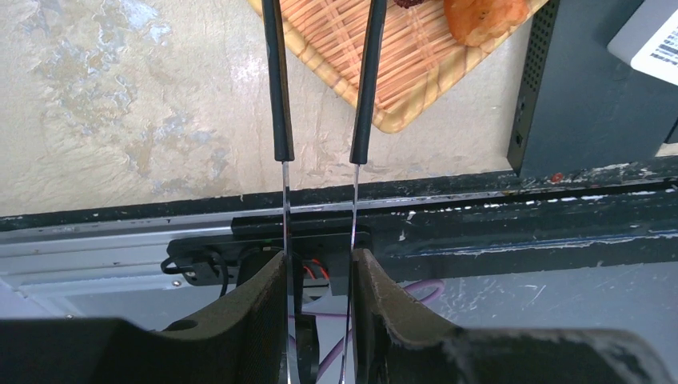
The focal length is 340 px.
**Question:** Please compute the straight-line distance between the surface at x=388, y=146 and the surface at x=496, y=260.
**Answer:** 0.19 metres

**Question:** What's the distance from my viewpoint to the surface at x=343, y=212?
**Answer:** 0.33 metres

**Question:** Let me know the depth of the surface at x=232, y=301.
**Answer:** 0.09 metres

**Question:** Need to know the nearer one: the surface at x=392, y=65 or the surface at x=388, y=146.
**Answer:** The surface at x=392, y=65

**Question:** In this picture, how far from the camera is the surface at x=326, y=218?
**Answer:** 0.32 metres

